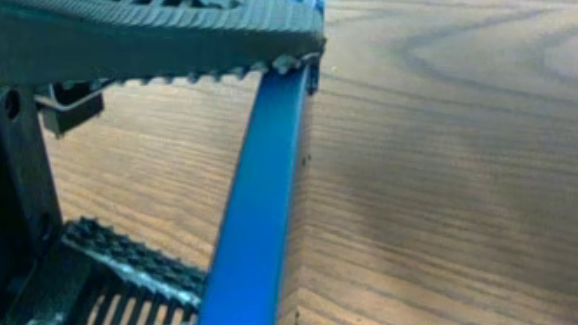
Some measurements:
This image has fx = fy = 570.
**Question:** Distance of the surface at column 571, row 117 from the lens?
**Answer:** Estimated at 34cm.

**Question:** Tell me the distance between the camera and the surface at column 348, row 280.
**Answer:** Close to 33cm.

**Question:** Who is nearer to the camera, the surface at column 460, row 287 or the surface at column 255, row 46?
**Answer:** the surface at column 255, row 46

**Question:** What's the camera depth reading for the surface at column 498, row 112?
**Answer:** Looks like 36cm.

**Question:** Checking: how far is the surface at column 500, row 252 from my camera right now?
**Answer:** The surface at column 500, row 252 sits about 30cm away.

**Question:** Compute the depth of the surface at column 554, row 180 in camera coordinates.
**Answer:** About 32cm.

